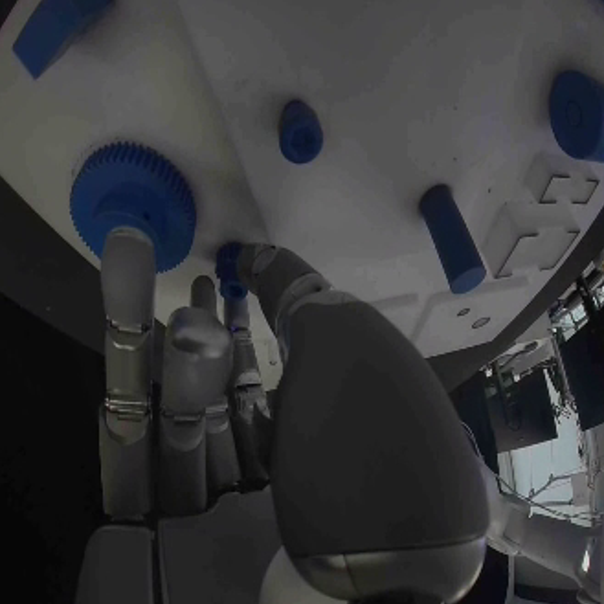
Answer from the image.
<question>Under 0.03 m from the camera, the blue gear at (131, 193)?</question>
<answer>No</answer>
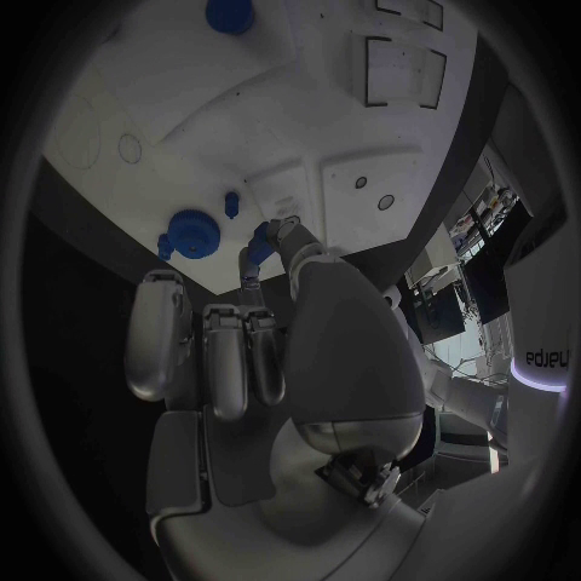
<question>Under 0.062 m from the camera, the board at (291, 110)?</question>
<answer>No</answer>
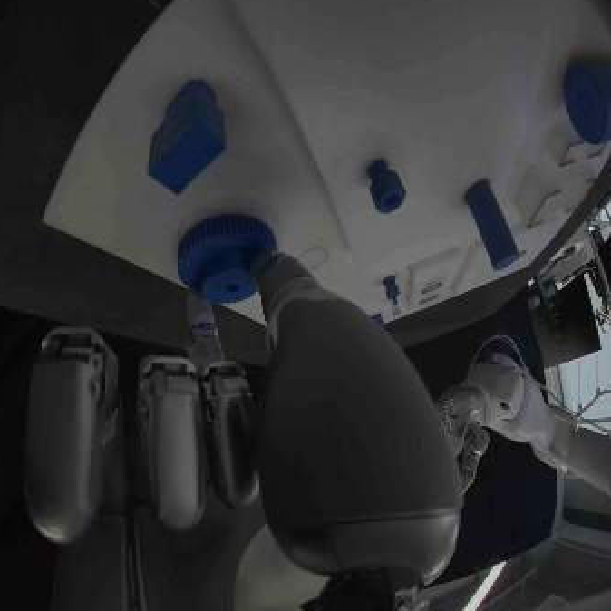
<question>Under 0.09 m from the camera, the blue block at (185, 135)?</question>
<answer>Yes</answer>
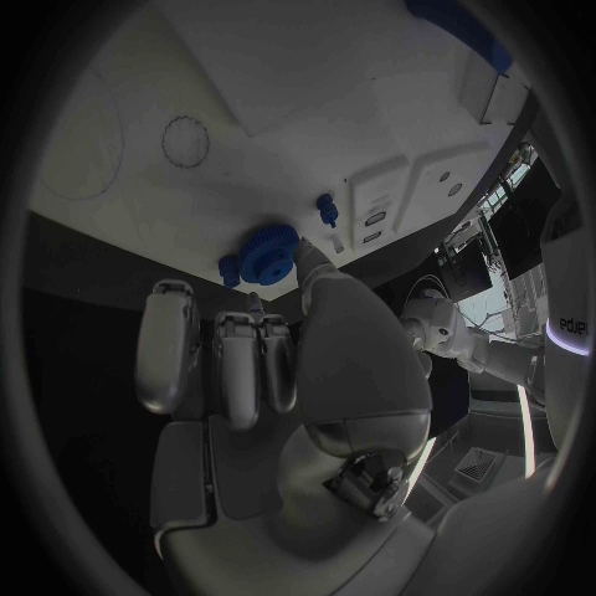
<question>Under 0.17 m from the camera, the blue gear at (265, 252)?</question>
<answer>Yes</answer>
